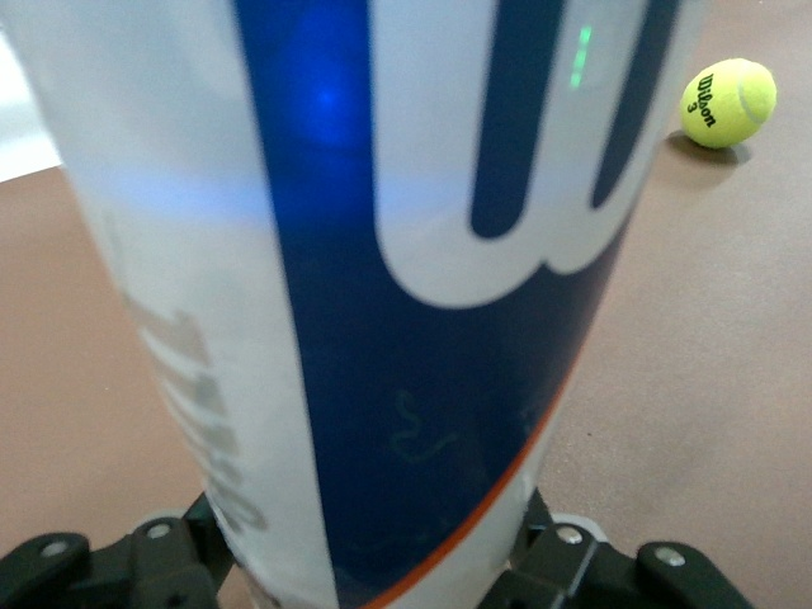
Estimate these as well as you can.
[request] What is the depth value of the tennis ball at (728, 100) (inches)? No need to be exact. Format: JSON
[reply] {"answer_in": 16}
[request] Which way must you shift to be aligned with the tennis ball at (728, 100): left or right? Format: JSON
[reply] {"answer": "right"}
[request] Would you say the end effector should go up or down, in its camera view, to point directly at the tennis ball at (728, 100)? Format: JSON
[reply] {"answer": "up"}
